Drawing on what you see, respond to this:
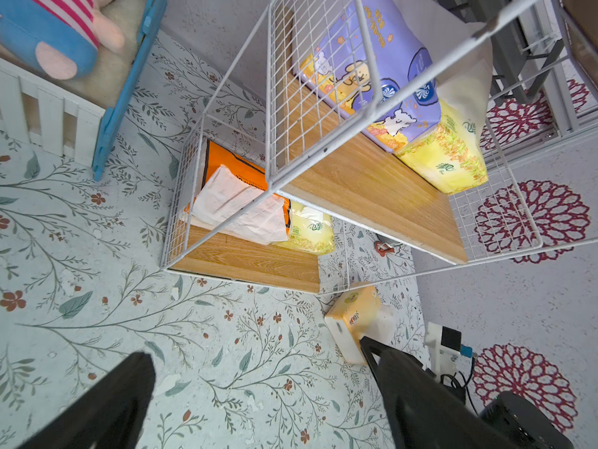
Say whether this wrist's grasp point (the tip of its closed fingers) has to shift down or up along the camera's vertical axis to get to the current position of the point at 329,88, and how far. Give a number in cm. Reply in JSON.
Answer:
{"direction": "up", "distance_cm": 15.1}

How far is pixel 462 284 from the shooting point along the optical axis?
30.67 inches

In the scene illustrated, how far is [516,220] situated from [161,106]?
88.2 centimetres

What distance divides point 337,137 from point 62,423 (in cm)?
13.3

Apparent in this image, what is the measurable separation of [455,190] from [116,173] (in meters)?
0.43

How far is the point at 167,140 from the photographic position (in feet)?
1.22

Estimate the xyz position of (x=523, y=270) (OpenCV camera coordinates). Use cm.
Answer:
(55.6, 10.7, 69.3)

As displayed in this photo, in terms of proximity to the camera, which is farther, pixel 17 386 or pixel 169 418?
pixel 169 418

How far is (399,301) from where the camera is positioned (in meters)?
0.71

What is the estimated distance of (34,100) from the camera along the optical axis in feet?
0.69

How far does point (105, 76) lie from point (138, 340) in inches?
11.41

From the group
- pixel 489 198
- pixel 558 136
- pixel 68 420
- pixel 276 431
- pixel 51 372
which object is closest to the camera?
pixel 68 420

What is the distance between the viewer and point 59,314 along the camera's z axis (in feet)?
0.77

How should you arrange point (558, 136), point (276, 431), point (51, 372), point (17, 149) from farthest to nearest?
point (558, 136)
point (276, 431)
point (17, 149)
point (51, 372)

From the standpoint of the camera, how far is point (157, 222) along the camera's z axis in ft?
1.07

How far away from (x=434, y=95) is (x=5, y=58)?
403 mm

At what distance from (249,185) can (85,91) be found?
0.21m

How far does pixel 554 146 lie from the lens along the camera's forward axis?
0.70 meters

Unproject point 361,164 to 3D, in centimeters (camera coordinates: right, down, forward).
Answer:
(5.4, -5.0, 23.0)

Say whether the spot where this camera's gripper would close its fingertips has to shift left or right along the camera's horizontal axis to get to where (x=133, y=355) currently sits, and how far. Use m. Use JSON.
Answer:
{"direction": "left", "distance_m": 0.048}

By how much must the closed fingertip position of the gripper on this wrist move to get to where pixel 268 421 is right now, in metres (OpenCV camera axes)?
(-0.035, 0.216, 0.265)

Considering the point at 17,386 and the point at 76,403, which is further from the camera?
the point at 17,386

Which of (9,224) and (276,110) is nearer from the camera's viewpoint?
(276,110)

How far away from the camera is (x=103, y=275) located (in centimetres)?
26.9

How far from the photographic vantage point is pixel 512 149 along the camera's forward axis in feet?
2.48

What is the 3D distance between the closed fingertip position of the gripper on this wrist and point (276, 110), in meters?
0.16

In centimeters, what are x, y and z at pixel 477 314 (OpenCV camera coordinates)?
(47.8, 22.8, 73.7)
